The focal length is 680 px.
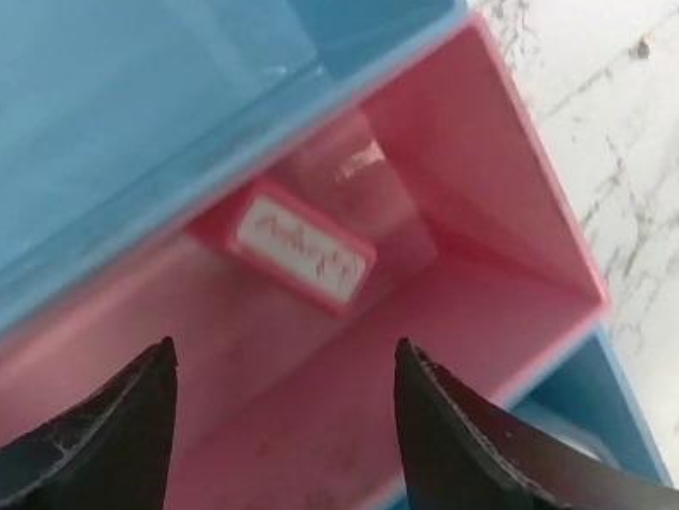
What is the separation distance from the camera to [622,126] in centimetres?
24.5

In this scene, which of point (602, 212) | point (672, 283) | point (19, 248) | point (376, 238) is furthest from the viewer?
point (672, 283)

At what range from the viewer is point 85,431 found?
0.303ft

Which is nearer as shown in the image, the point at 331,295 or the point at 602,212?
the point at 331,295

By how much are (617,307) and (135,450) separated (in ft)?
0.68

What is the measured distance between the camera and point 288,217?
0.457 ft

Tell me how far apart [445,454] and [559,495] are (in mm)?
32

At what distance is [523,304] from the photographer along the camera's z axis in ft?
0.55

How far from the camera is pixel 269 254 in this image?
0.14 meters

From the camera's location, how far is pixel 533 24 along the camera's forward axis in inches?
8.75

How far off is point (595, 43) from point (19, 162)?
0.19 m

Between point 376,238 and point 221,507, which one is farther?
point 376,238

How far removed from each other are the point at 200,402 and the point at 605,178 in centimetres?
16.1

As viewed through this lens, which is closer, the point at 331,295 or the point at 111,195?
the point at 331,295

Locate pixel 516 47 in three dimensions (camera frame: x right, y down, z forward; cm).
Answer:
(5.6, -6.7, 22.1)

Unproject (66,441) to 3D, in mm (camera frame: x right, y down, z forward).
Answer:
(-37, 25, 89)

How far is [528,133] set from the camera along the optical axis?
13.9 centimetres

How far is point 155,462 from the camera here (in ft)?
0.40

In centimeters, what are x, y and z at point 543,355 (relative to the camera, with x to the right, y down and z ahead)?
(4.5, 2.2, 15.1)

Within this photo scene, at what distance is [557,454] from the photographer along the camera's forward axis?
87 millimetres

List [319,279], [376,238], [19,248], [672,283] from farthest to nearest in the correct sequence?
[672,283] → [376,238] → [19,248] → [319,279]

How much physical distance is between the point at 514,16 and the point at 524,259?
0.09 metres

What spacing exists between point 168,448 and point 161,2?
11.1 centimetres
